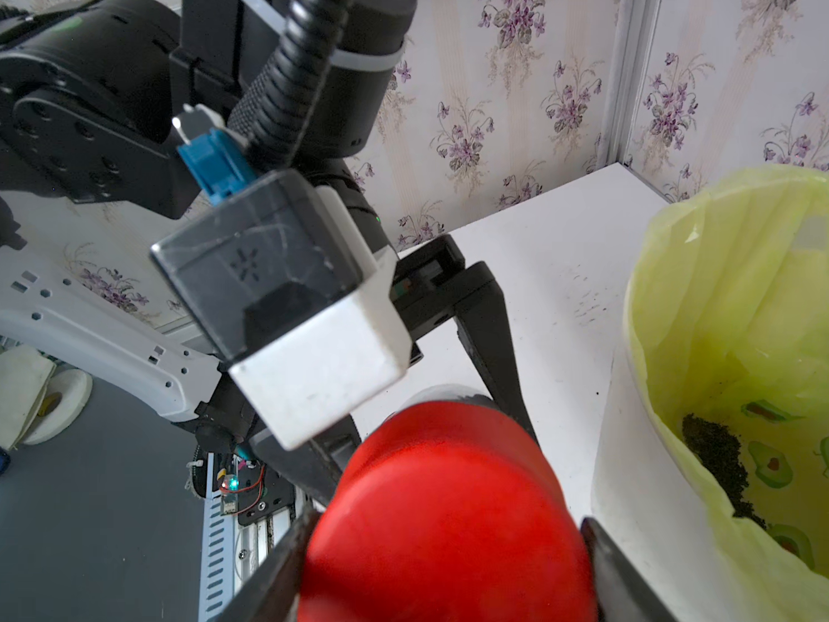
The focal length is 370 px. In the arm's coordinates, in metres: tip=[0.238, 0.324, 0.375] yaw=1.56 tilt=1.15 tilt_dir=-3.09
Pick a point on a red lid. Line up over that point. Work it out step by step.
Red lid: pixel (447, 567)
Where the gripper would land: (451, 538)
Error right in the image ≈ 0.001 m
Error up in the image ≈ -0.009 m
Image right, in the arm's axes = (cos(yaw), sin(yaw)) = (cos(1.56), sin(1.56)) = (0.011, 1.000)
Image up, in the arm's axes = (-sin(yaw), cos(yaw)) = (-1.000, 0.011)
Move = error right × image right + error up × image up = 0.001 × (0.011, 1.000) + (-0.009) × (-1.000, 0.011) = (0.009, 0.001) m
New position = tip + move = (0.238, 0.324) + (0.009, 0.001) = (0.247, 0.325) m
Distance to move = √(0.009² + 0.001²) = 0.009 m
Lined up before the move (within 0.02 m)? 0.009 < 0.02, so yes
